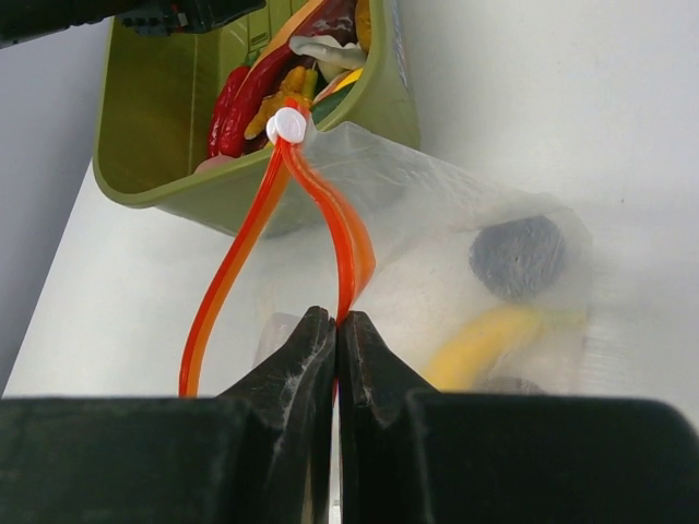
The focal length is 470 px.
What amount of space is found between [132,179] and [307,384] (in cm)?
40.0

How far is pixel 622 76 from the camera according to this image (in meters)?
0.398

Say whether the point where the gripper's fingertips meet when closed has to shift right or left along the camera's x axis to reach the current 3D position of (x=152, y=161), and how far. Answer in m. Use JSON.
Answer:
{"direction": "left", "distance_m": 0.190}

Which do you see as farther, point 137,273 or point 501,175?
point 137,273

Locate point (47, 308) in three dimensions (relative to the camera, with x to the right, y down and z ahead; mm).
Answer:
(-420, 65, 645)

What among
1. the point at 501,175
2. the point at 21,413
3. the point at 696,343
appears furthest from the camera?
the point at 501,175

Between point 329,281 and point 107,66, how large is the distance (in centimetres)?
29.5

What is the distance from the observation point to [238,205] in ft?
1.282

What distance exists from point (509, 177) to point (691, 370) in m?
0.199

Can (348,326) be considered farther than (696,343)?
No

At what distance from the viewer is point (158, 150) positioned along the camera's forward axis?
473mm

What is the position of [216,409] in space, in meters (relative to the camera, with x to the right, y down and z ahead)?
(-0.011, 0.012, 0.038)

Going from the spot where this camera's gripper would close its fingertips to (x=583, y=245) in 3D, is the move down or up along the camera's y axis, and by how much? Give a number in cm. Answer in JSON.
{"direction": "up", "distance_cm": 3.1}

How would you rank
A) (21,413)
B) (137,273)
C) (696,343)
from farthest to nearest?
(137,273) → (696,343) → (21,413)

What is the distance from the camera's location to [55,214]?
0.686 meters

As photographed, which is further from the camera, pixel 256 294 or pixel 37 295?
pixel 37 295

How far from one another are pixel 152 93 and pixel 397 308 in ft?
1.102

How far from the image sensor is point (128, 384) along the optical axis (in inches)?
21.31

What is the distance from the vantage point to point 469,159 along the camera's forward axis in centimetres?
43.6

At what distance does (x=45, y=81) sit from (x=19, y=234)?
8.51 inches

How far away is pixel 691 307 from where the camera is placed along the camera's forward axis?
0.333m

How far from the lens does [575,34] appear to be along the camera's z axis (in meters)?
0.426

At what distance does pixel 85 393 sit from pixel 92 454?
634 mm

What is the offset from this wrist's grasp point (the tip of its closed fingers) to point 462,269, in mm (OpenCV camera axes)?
(98, -12, 245)

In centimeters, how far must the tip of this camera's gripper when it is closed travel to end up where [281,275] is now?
34.6

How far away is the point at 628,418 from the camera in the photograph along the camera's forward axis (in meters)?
0.033

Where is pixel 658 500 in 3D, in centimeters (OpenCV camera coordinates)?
(2.0, 1.5, 3.0)
